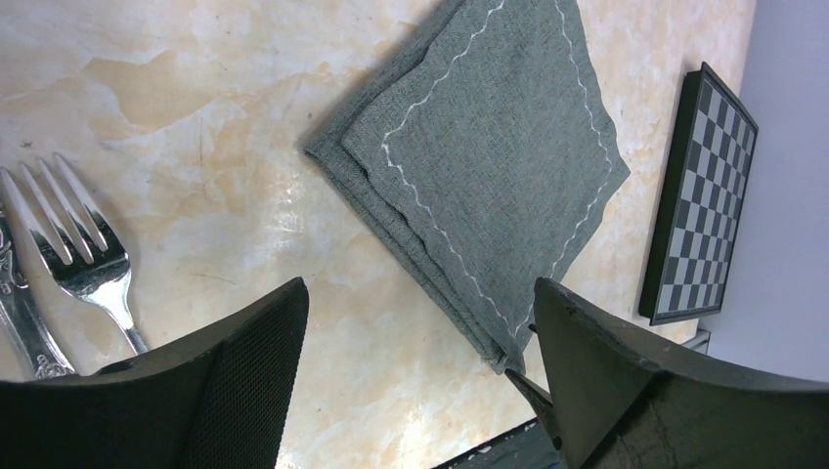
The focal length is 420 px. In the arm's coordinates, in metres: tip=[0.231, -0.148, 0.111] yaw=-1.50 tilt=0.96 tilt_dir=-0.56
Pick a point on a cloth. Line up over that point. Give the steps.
Cloth: at (464, 151)
Where the gripper would land: (301, 250)
Gap right in the picture ~ 0.118 m
Gap up in the picture ~ 0.056 m
Picture right, in the arm's axes = (cos(yaw), sin(yaw)) = (cos(-1.50), sin(-1.50)) = (0.071, -0.997)
Picture up, in the arm's axes = (-sin(yaw), cos(yaw)) = (0.997, 0.071)
Move = gap right * picture right + gap up * picture up = 0.118 * (0.071, -0.997) + 0.056 * (0.997, 0.071) = (0.064, -0.114) m
Goal = tip + move = (0.231, -0.148) + (0.064, -0.114) = (0.295, -0.262) m
Distance to move = sqrt(0.064**2 + (-0.114)**2) = 0.131 m
Already lined up (within 0.02 m)? 0.131 >= 0.02, so no
